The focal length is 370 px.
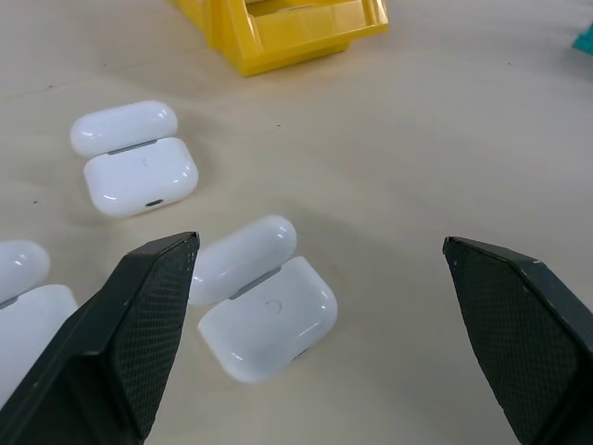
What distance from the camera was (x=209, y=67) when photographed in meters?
0.230

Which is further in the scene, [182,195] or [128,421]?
[182,195]

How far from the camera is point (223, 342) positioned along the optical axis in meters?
0.119

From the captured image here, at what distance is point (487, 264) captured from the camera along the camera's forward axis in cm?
8.0

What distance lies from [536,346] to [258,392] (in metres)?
0.081

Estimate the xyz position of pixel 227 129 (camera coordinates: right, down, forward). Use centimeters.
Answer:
(-3.7, -5.0, 19.5)

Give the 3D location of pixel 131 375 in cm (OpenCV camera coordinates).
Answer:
(-2.8, 2.6, 6.2)

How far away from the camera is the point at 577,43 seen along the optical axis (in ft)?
0.945

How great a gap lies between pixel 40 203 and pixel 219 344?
103 millimetres

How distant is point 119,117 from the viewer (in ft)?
0.556

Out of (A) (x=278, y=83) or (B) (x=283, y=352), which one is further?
(A) (x=278, y=83)

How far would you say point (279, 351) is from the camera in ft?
0.394

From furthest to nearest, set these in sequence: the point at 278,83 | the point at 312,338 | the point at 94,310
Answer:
the point at 278,83, the point at 312,338, the point at 94,310

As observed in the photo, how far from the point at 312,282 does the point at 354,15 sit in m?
0.186

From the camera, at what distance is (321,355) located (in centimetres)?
12.3

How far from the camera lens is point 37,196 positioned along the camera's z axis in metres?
0.156

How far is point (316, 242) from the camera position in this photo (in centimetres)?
15.1

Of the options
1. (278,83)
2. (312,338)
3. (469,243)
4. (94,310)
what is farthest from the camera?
(278,83)

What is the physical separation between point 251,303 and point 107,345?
0.075m

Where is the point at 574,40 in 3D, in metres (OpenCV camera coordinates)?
(0.227, -0.150, 0.293)

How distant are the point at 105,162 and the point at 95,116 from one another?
0.025 metres

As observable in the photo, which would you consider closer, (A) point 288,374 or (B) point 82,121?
(A) point 288,374

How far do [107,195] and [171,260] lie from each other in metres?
0.091
